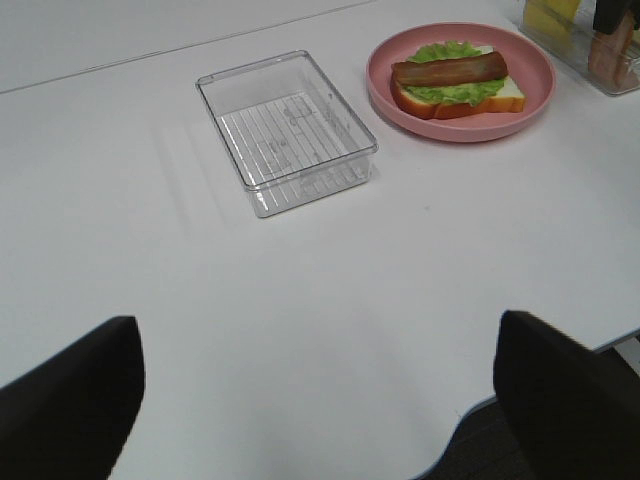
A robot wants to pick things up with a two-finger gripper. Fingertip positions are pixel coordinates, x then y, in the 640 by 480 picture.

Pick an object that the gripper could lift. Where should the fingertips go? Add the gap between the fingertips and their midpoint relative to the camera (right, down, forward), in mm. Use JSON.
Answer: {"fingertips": [[324, 134], [366, 118]], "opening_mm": 52, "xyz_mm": [29, -98, 527]}

